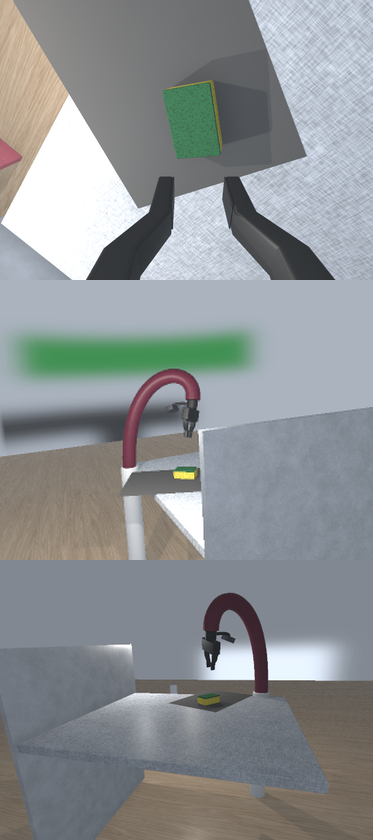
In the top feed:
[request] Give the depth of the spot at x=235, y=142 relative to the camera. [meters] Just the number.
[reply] 0.309
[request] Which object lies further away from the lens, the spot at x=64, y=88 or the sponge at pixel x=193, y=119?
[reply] spot at x=64, y=88
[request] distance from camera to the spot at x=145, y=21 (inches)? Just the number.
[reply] 11.1
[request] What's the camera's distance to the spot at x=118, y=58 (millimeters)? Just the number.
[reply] 307
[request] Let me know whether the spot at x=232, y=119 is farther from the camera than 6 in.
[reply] Yep.
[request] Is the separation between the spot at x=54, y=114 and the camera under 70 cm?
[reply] Nope.
